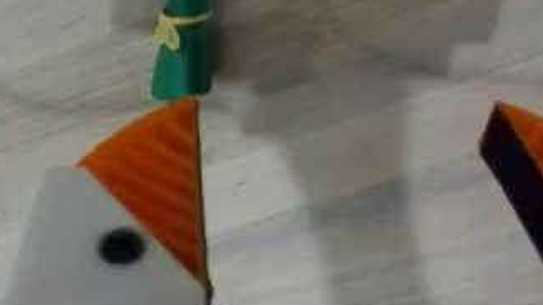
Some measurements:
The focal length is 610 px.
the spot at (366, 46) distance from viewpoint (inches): 12.1
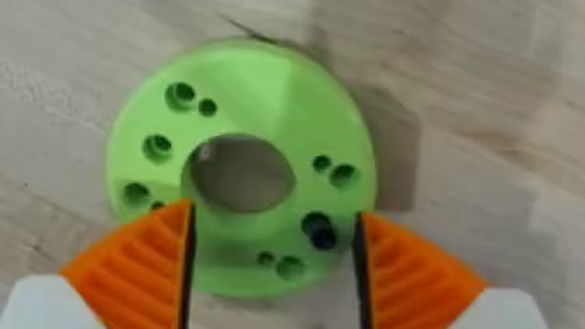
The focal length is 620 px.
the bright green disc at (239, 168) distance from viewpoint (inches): 8.6
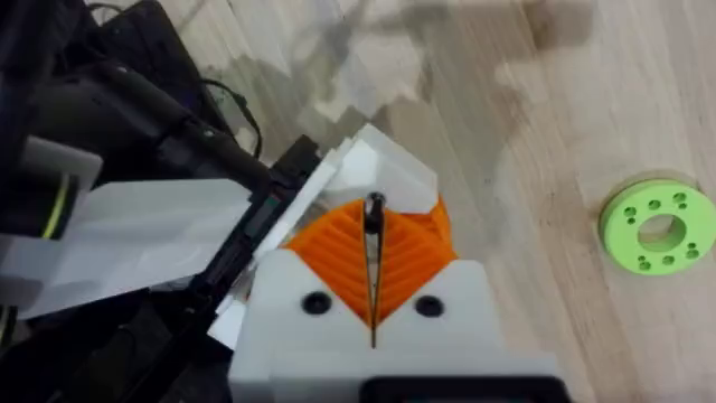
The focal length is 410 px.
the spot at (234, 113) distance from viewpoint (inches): 15.9
